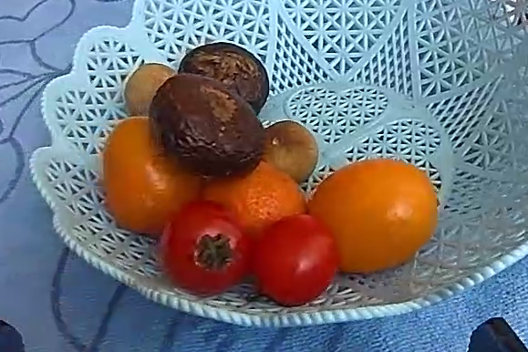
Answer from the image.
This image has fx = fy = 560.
(1) On the horizontal interval spanning the centers of the dark wrinkled avocado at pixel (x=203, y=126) and the small yellow-brown fruit at pixel (x=290, y=150), which end, left or right, is the small yellow-brown fruit at pixel (x=290, y=150) at?
A) left
B) right
Solution: B
(2) To slide the scalloped turquoise plastic lattice basket at pixel (x=437, y=59) away from the centre of the photo, which side of it should you push on, right or left?
A) right
B) left
Solution: B
(3) Two claims: the small yellow-brown fruit at pixel (x=290, y=150) is to the left of the dark wrinkled avocado, or the small yellow-brown fruit at pixel (x=290, y=150) is to the right of the dark wrinkled avocado, from the camera's view. Which direction appears in the false claim: right or left?
A) left
B) right
Solution: A
